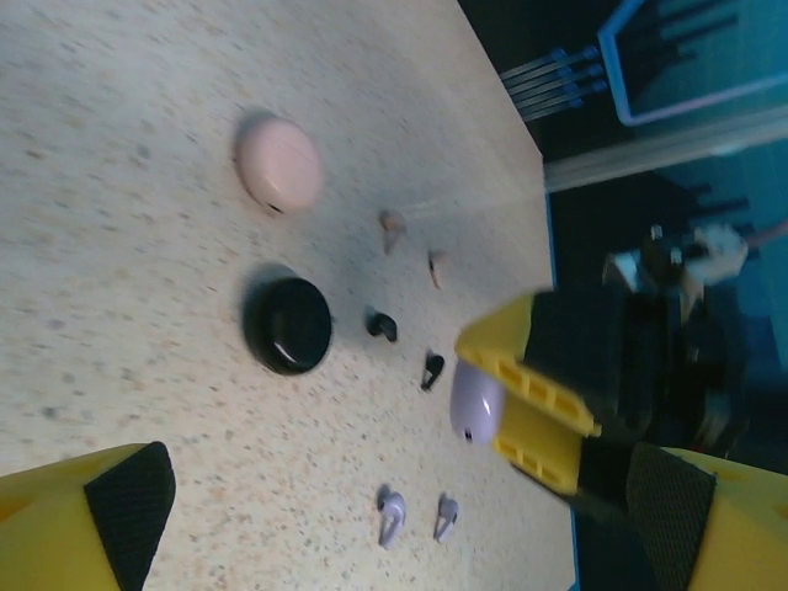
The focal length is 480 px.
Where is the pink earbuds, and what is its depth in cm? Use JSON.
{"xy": [392, 224], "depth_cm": 35.1}
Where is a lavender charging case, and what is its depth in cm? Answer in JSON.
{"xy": [477, 399], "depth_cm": 19.7}
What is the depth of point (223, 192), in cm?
22.7
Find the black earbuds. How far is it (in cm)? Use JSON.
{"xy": [383, 325], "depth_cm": 31.4}
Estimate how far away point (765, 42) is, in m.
0.639
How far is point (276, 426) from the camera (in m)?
0.236
